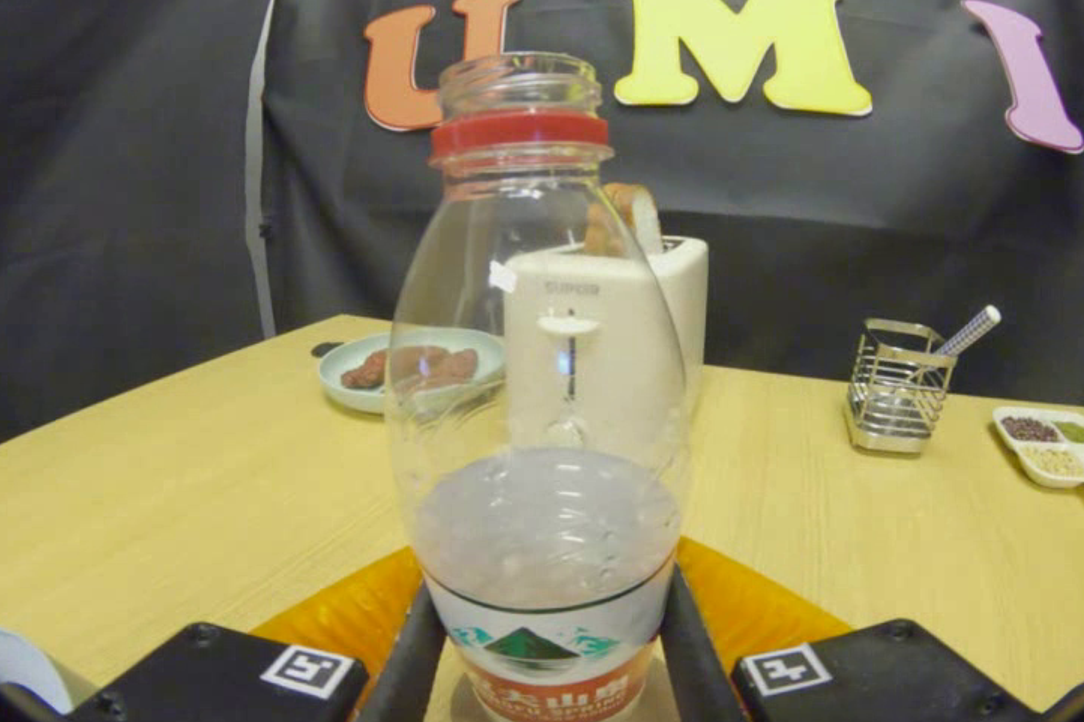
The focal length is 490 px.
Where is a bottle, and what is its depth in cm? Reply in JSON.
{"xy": [532, 394], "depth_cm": 8.7}
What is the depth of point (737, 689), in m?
0.066
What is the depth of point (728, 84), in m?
0.500
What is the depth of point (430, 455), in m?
0.093
